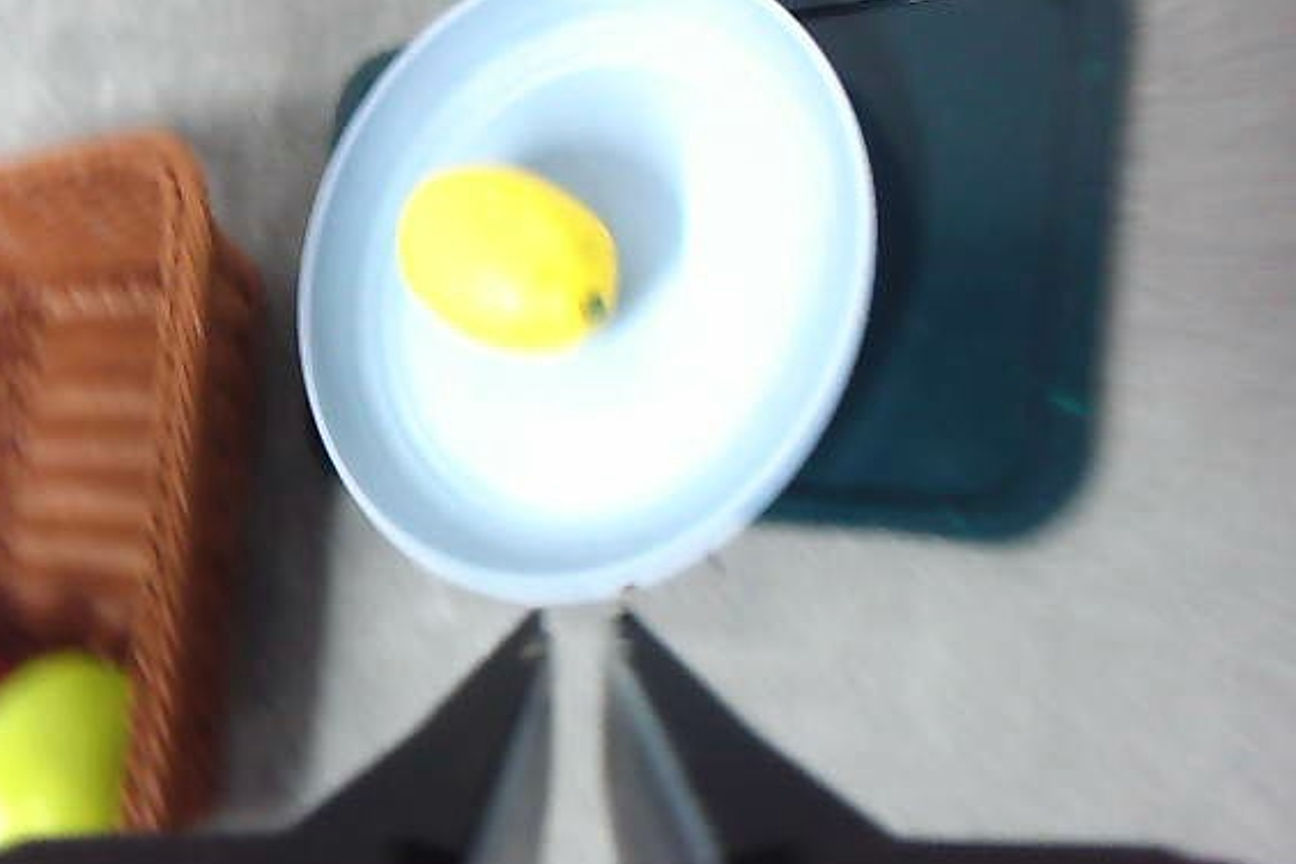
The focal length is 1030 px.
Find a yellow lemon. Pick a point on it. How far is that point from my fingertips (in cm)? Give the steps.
Where the fingertips would meet: pixel (587, 684), depth: about 12.3 cm
Yellow lemon: pixel (504, 258), depth: about 28.4 cm
Ahead = object depth - fingertip depth = 28.4 - 12.3 = 16.1 cm
Right of the fingertips: about -2.2 cm
Down from the fingertips: about -7.8 cm
Total distance = sqrt(ahead^2 + right^2 + down^2) = sqrt(16.1^2 + (-2.2)^2 + (-7.8)^2) = 18.0 cm
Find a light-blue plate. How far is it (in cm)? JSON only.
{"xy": [699, 350], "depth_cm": 30.9}
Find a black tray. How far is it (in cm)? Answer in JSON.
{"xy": [975, 233], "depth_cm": 27.8}
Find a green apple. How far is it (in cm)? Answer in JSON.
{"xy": [31, 761], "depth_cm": 33.8}
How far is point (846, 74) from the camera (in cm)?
29.8
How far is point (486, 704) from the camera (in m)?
0.10
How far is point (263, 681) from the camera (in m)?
0.39
